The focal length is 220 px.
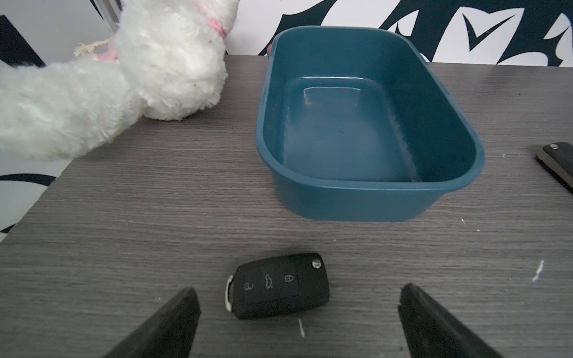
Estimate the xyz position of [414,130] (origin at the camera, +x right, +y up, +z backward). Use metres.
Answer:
(0.141, 0.050, -0.232)

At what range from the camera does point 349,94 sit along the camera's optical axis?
31.1 centimetres

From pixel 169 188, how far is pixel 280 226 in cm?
11.2

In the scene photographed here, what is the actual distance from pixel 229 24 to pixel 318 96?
0.14m

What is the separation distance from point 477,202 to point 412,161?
67mm

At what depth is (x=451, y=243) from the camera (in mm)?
172

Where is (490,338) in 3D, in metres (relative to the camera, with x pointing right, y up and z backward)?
(0.131, -0.096, -0.133)

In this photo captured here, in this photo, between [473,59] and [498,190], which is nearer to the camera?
[498,190]

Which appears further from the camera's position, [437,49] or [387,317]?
[437,49]

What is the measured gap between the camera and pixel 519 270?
0.16m

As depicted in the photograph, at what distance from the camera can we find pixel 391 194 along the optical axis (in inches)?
5.53

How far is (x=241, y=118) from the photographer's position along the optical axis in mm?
274

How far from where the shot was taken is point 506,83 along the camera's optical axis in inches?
13.40

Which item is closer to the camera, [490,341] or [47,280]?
[490,341]

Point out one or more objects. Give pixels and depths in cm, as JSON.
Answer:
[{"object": "car key", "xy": [278, 286], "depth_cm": 14.4}, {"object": "storage box", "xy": [356, 198], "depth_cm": 14.9}]

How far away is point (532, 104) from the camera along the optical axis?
0.984ft

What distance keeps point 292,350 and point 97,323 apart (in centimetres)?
12.8

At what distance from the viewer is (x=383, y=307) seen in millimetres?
147
